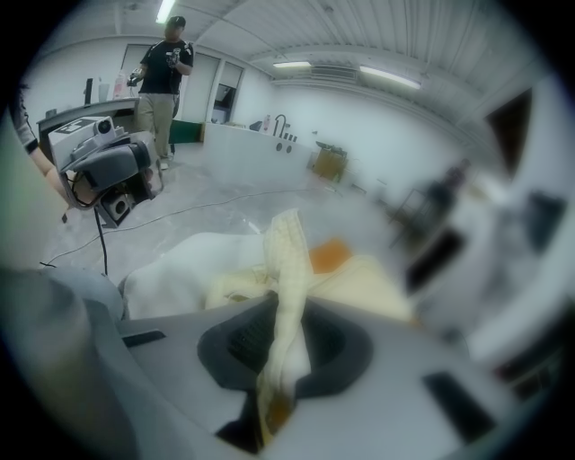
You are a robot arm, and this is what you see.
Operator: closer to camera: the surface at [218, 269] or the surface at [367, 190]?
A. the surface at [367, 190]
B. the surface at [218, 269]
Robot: B.
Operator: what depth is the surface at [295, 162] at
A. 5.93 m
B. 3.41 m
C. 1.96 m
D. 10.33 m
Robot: C.
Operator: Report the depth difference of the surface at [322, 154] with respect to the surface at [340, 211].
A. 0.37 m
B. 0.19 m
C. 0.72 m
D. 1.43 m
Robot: D.
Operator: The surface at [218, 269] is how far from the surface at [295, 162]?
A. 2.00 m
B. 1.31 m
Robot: A.
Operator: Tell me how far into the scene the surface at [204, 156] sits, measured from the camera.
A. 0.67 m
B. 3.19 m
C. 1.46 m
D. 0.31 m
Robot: C.
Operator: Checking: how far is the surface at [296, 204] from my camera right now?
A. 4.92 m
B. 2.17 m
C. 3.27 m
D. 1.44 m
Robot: D.
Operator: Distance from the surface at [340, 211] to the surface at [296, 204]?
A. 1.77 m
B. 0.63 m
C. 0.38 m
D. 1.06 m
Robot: B.
